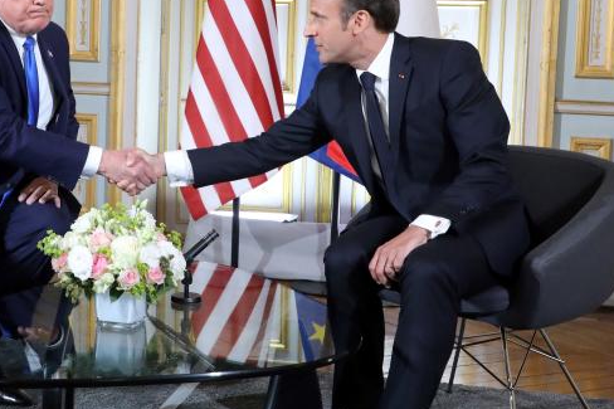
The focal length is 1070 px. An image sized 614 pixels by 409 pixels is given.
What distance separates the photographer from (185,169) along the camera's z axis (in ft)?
9.78

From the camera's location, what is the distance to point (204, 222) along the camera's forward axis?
5.07 metres

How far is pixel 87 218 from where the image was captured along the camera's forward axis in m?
2.34

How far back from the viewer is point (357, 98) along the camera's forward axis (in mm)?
2817

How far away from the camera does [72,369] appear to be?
80.6 inches

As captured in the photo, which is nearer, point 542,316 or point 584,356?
point 542,316

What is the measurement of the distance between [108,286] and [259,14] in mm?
2234

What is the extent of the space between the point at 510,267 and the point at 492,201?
17cm

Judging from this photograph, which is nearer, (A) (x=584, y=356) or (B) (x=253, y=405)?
(B) (x=253, y=405)

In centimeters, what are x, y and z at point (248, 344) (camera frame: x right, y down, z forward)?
(-12, 29, 227)

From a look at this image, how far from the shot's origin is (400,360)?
7.94ft

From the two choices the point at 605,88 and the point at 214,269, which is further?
the point at 605,88

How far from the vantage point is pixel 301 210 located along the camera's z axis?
16.4ft

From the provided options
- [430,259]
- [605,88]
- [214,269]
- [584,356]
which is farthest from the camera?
[605,88]

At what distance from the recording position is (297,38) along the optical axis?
191 inches

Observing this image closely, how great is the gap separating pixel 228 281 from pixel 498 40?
2302 mm

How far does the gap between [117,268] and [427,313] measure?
2.31 ft

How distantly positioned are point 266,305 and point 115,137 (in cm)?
250

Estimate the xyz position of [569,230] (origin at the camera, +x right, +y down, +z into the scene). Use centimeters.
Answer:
(64, 6, 271)

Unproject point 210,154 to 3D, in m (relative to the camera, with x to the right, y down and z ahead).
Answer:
(-0.27, -0.14, 3.01)

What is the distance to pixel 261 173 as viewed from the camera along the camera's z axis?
305 cm

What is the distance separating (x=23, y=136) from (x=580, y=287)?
1.53 meters

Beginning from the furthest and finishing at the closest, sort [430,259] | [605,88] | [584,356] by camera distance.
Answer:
1. [605,88]
2. [584,356]
3. [430,259]
